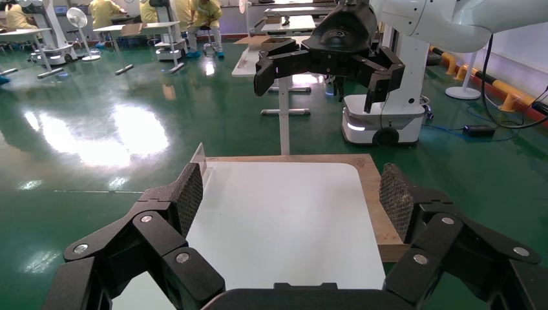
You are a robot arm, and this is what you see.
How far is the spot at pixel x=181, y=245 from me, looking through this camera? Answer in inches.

3.6

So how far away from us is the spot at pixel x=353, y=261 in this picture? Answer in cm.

64.0

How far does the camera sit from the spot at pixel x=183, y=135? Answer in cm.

278.6

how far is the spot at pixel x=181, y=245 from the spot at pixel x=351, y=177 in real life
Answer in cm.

85.0

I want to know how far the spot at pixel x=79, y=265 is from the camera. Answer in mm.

84

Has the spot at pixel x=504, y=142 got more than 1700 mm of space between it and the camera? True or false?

True.

